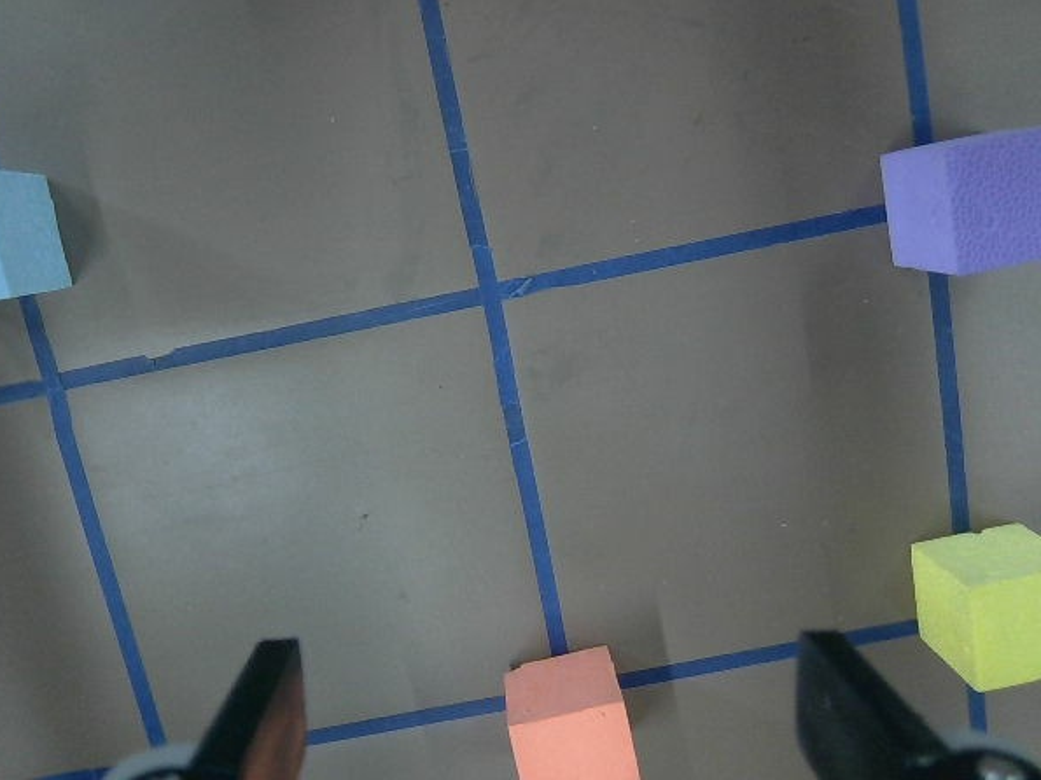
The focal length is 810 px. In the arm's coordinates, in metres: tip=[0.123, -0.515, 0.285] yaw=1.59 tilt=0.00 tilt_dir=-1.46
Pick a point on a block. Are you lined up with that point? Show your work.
Block: at (569, 719)
Going straight down, the gripper lands at: (511, 410)
Gap right in the picture ≈ 0.025 m
Gap up in the picture ≈ -0.147 m
Picture right, in the arm's axes = (cos(yaw), sin(yaw)) = (cos(1.59), sin(1.59)) = (-0.019, 1.000)
Picture up, in the arm's axes = (-sin(yaw), cos(yaw)) = (-1.000, -0.019)
Move = gap right × picture right + gap up × picture up = 0.025 × (-0.019, 1.000) + (-0.147) × (-1.000, -0.019) = (0.147, 0.028) m
New position = tip + move = (0.123, -0.515) + (0.147, 0.028) = (0.270, -0.487) m
Distance to move = √(0.147² + 0.028²) = 0.150 m
Lined up (within 0.02 m)? 0.150 ≥ 0.02, so no
